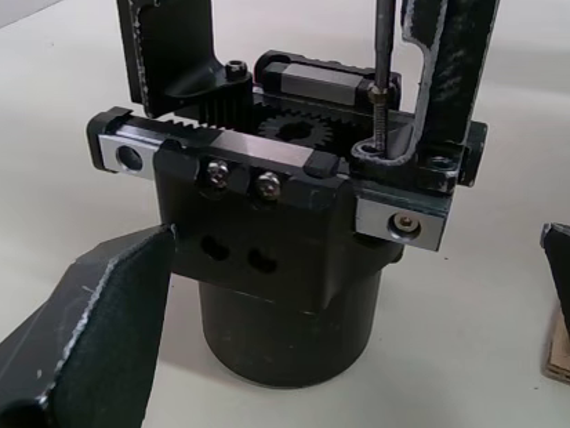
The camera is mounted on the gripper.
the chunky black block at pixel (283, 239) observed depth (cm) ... 9.8
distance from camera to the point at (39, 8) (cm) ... 36.1
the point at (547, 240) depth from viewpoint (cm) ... 9.8
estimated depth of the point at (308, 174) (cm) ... 9.3
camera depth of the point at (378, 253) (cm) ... 11.1
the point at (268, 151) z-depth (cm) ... 9.9
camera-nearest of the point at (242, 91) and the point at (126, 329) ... point at (126, 329)
